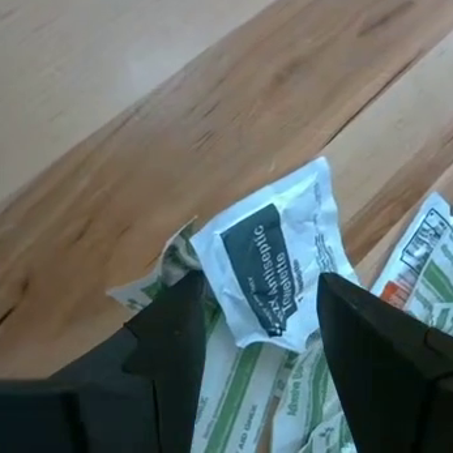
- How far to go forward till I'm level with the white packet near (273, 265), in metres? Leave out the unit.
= 0.014
